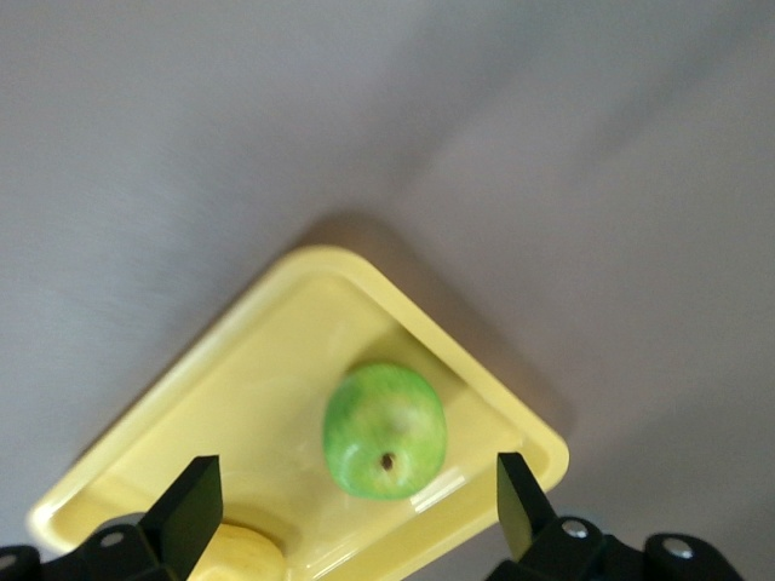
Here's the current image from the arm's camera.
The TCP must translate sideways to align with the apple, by 0.4 in right.
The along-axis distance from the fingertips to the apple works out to 4.4 in.
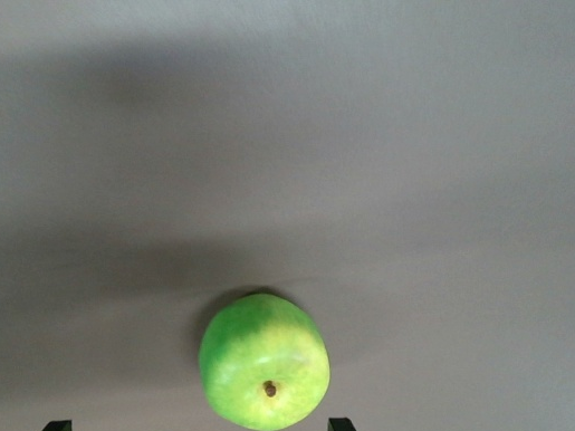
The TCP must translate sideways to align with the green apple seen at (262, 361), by 1.2 in right.
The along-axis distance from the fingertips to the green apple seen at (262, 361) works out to 3.2 in.
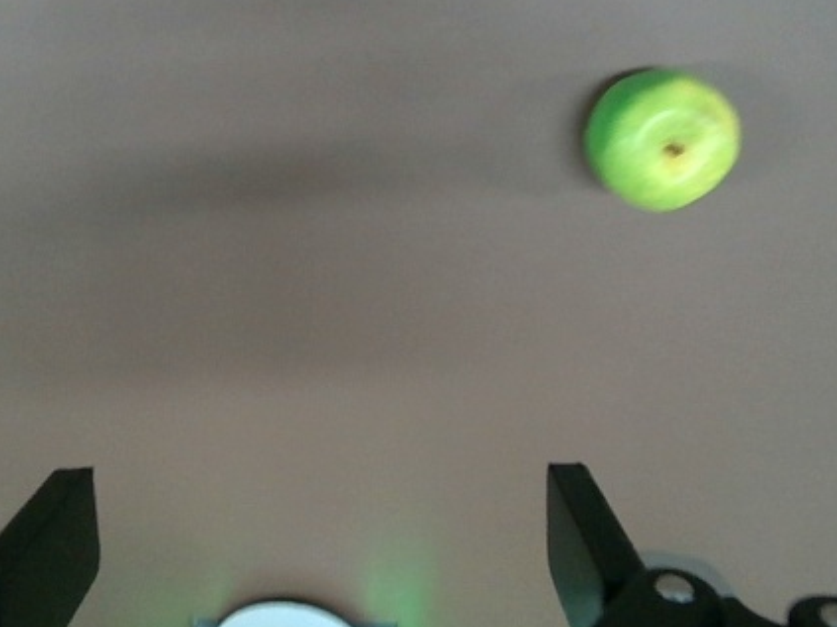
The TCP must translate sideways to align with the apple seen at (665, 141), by 6.9 in right.
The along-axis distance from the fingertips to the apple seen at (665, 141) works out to 10.4 in.
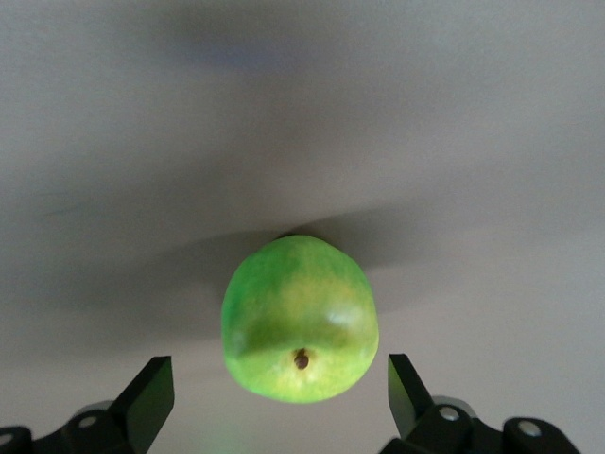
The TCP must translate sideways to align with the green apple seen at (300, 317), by 0.3 in right.
